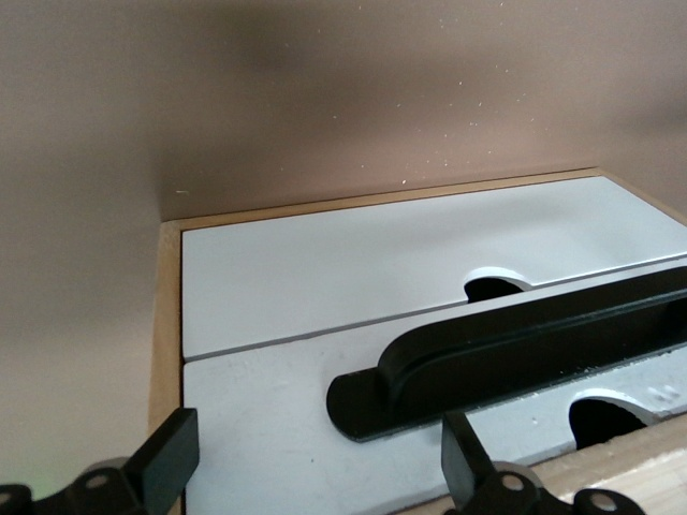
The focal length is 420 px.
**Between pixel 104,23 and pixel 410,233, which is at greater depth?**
pixel 410,233

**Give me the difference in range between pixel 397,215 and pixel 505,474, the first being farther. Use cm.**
18.1 centimetres

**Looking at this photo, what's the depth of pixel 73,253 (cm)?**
25.5 centimetres

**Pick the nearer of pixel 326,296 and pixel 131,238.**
pixel 326,296

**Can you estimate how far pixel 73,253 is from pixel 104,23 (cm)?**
13.6 centimetres

